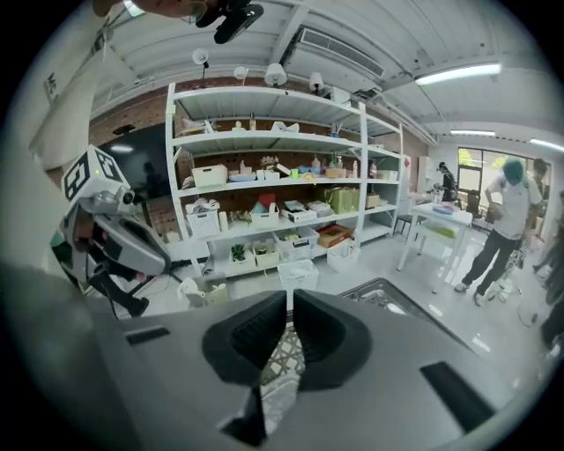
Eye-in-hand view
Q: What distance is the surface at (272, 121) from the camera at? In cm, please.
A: Estimated at 155.7cm.
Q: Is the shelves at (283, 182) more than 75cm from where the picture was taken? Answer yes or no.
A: Yes
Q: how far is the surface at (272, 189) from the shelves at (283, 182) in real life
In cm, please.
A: Roughly 65.4cm.
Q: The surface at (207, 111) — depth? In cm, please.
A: Roughly 111.3cm.
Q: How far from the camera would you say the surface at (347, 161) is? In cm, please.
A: The surface at (347, 161) sits about 206.5cm away.
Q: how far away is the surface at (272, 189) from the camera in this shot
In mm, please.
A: That's 1831mm.
